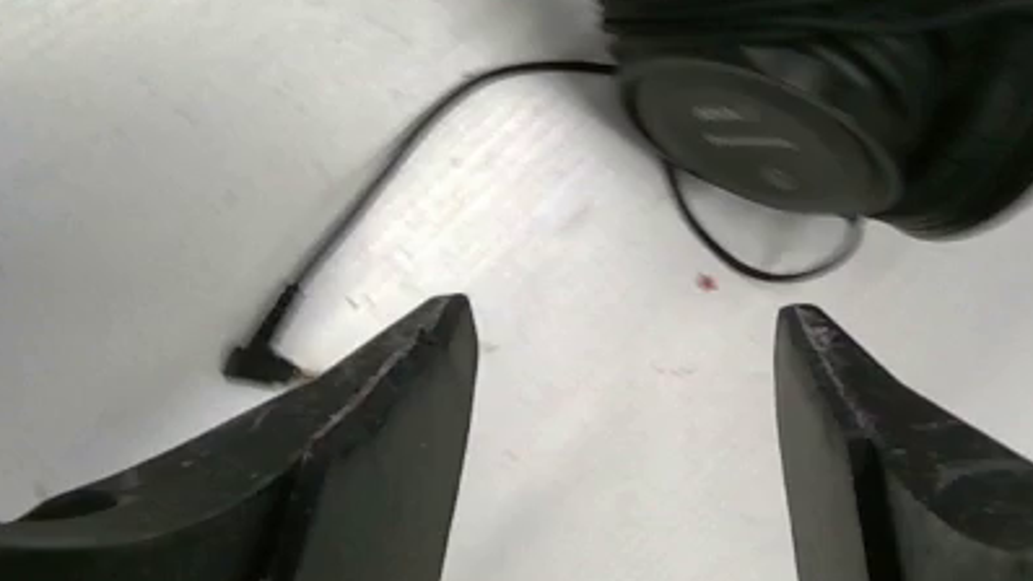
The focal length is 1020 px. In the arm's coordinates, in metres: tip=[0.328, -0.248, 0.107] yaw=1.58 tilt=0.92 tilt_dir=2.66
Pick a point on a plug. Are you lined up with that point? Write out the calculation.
Plug: pixel (250, 364)
Where the gripper would land if it went straight down: (415, 245)
Error right in the picture ≈ -0.037 m
Error up in the picture ≈ -0.022 m
Picture right, in the arm's axes = (cos(yaw), sin(yaw)) = (cos(1.58), sin(1.58)) = (-0.009, 1.000)
Picture up, in the arm's axes = (-sin(yaw), cos(yaw)) = (-1.000, -0.009)
Move = error right × picture right + error up × picture up = -0.037 × (-0.009, 1.000) + (-0.022) × (-1.000, -0.009) = (0.022, -0.037) m
Target = tip + move = (0.328, -0.248) + (0.022, -0.037) = (0.350, -0.285) m
Length of the move = √(0.022² + (-0.037)²) = 0.043 m
Lined up (within 0.02 m)? 0.043 ≥ 0.02, so no
